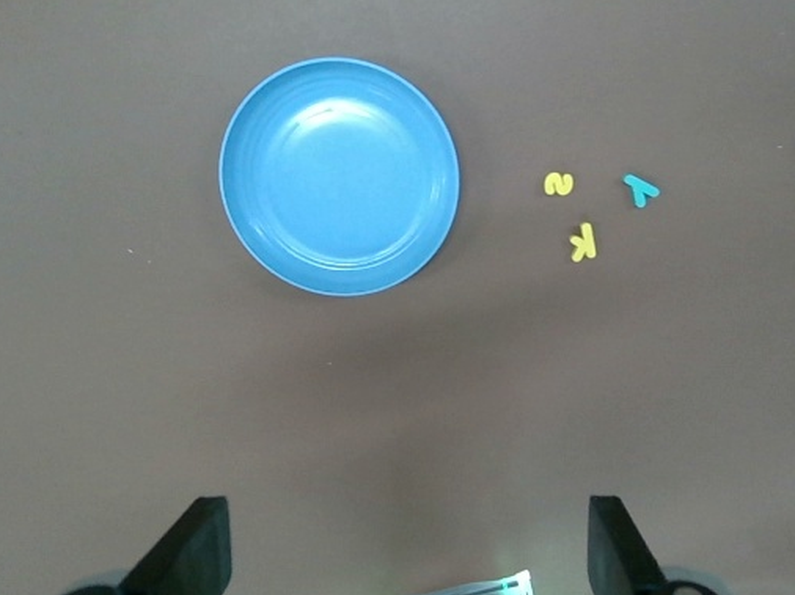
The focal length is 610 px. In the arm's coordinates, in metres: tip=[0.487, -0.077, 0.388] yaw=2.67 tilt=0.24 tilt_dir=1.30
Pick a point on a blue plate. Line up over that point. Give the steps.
Blue plate: at (338, 154)
Where the gripper would land: (415, 210)
Gap right in the image ≈ -0.064 m
Gap up in the image ≈ 0.049 m
Image right, in the arm's axes = (cos(yaw), sin(yaw)) = (cos(2.67), sin(2.67)) = (-0.891, 0.454)
Image up, in the arm's axes = (-sin(yaw), cos(yaw)) = (-0.454, -0.891)
Move = gap right * image right + gap up * image up = -0.064 * (-0.891, 0.454) + 0.049 * (-0.454, -0.891) = (0.035, -0.073) m
Goal = tip + move = (0.487, -0.077) + (0.035, -0.073) = (0.522, -0.150) m
Length of the move = sqrt(0.035^2 + (-0.073)^2) = 0.081 m
Already lined up (within 0.02 m)? 0.081 >= 0.02, so no
